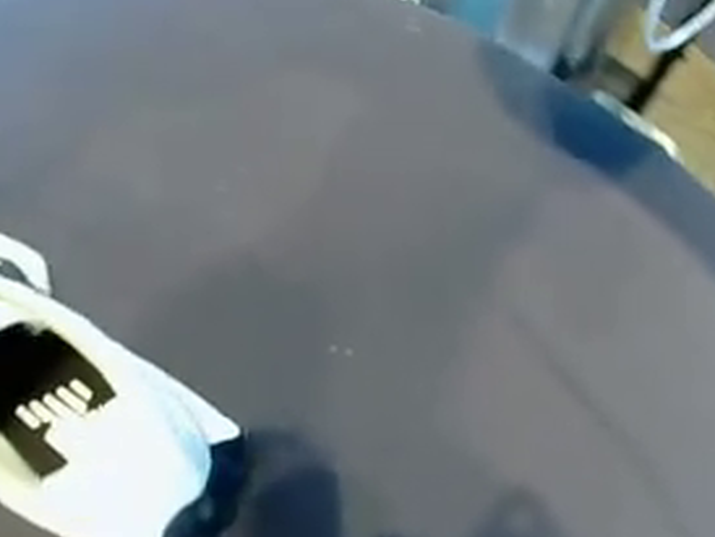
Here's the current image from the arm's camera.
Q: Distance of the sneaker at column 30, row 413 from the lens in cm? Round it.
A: 21 cm
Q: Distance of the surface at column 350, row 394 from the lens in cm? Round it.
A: 27 cm
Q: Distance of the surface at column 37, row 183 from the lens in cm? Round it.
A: 31 cm
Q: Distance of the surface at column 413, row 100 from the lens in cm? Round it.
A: 36 cm
